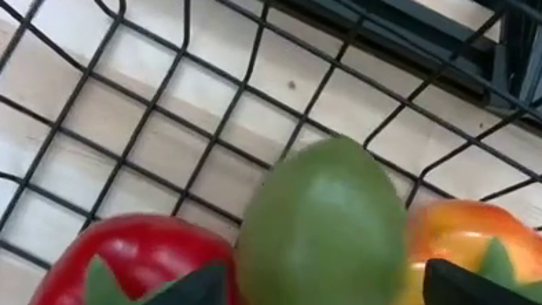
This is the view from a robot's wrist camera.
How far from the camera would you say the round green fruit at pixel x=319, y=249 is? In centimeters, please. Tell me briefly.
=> Maybe 11 centimetres.
